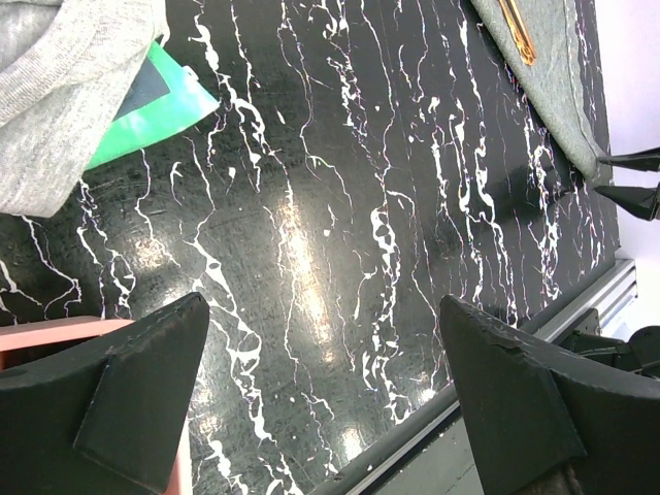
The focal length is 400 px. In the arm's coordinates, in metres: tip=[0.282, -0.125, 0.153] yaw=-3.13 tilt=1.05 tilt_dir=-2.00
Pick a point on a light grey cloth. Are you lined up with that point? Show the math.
Light grey cloth: pixel (72, 54)
Going straight down, the gripper lands at: (196, 285)
Error right in the picture ≈ -0.078 m
Error up in the picture ≈ 0.104 m
Picture right, in the arm's axes = (cos(yaw), sin(yaw)) = (cos(-3.13), sin(-3.13)) = (-1.000, -0.012)
Picture up, in the arm's axes = (-sin(yaw), cos(yaw)) = (0.012, -1.000)
Move = error right * picture right + error up * picture up = -0.078 * (-1.000, -0.012) + 0.104 * (0.012, -1.000) = (0.079, -0.103) m
New position = tip + move = (0.282, -0.125) + (0.079, -0.103) = (0.361, -0.228) m
Distance to move = sqrt(0.079^2 + (-0.103)^2) = 0.130 m
Lined up (within 0.02 m)? 0.130 >= 0.02, so no
